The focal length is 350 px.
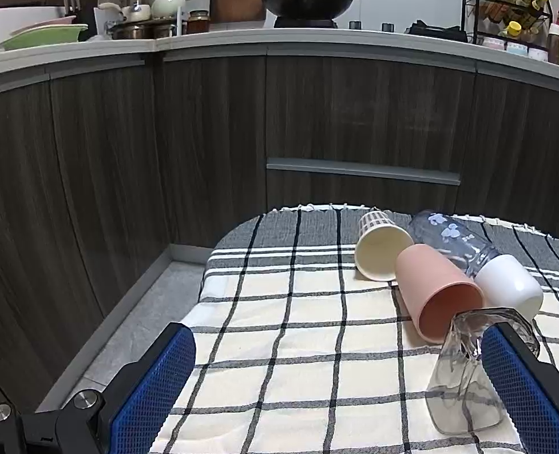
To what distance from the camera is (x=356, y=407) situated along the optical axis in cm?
25.9

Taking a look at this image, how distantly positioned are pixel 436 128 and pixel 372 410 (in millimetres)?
865

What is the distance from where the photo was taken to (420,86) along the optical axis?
861mm

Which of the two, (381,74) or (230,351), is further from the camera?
(381,74)

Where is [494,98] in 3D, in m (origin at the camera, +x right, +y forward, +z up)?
(0.594, 0.813, 0.373)

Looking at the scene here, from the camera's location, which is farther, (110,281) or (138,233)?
(138,233)

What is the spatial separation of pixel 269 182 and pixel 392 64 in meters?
0.516

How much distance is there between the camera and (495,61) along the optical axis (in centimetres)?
74.9

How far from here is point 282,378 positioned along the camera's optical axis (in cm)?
29.2

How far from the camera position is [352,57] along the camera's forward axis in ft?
2.860

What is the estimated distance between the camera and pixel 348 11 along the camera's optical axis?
1.282m

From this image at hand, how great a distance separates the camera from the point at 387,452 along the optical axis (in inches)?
8.51

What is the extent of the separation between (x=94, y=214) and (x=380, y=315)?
0.802m

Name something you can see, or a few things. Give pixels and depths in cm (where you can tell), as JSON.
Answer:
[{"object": "clear square glass cup", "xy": [462, 381]}, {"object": "cream paper cup", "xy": [382, 246], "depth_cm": 41.0}, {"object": "white cup", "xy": [511, 286], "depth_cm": 30.4}, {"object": "pink cup", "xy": [437, 292]}, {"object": "clear printed cup", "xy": [450, 239]}, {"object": "checked cloth", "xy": [313, 410], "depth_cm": 26.0}]

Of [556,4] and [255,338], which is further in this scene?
[556,4]

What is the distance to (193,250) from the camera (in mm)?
1301

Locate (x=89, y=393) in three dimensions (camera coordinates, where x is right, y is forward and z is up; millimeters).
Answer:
(-50, 72, -41)

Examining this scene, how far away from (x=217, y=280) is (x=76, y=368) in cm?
68.7
